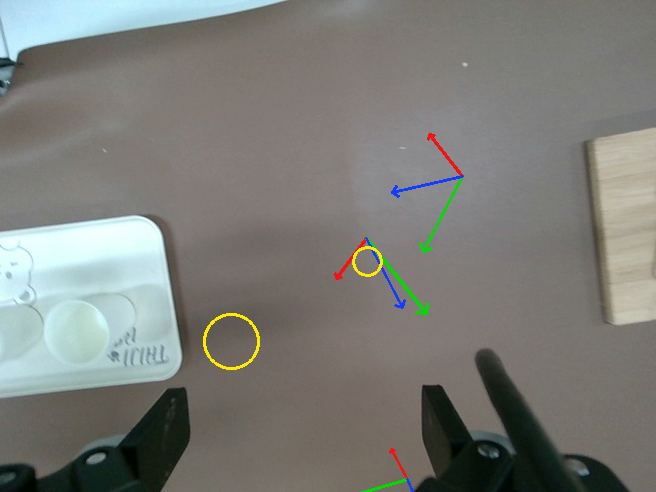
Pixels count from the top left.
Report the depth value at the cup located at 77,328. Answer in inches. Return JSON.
{"answer_in": 17.9}
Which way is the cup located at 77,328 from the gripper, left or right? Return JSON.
{"answer": "left"}
